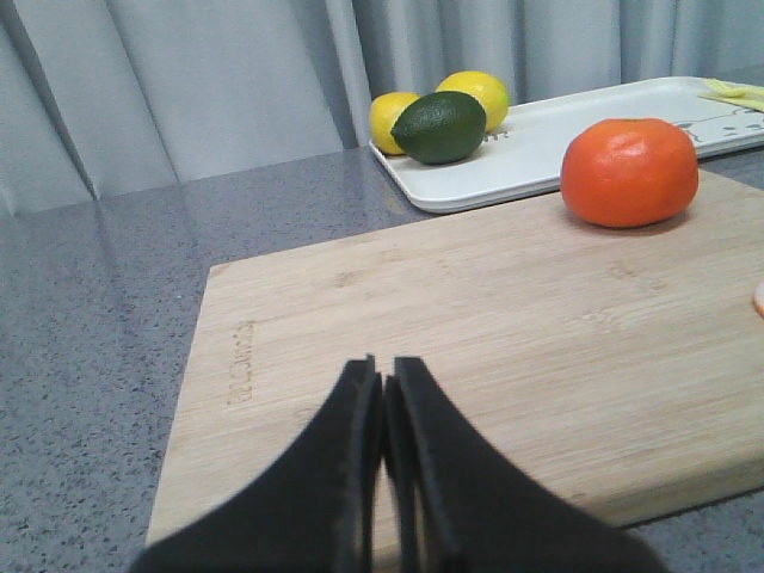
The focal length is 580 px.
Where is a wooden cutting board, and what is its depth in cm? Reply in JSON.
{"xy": [601, 351], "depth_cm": 22.6}
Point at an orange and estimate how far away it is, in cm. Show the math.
Location: (629, 170)
Edges: (629, 119), (629, 226)
Apparent size = 226 - 119 = 107 px
Actual size ~ 5.7 cm
Distance = focal length * actual size / apparent size = 580 * 5.7 / 107 = 30.9 cm
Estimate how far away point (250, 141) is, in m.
0.657
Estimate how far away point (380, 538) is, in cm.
15.8
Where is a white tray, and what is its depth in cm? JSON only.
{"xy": [516, 164], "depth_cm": 50.9}
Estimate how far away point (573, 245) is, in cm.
31.7
